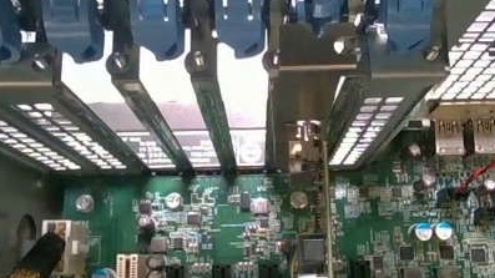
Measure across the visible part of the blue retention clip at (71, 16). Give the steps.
Actual size ≈ 1.3 cm
Endpoints: (44, 22), (98, 11)
Apparent size = √((98 - 44)² + (22 - 11)²) = 55 px
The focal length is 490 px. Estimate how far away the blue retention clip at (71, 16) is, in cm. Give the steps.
Depth = focal length × actual size / apparent size = 490 × 1.3 / 55 = 11.6 cm
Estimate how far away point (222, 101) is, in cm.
14.7
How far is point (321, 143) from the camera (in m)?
0.179
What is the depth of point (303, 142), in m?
0.179
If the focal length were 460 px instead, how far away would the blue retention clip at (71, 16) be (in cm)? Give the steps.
Depth = focal length × actual size / apparent size = 460 × 1.3 / 55 = 10.9 cm
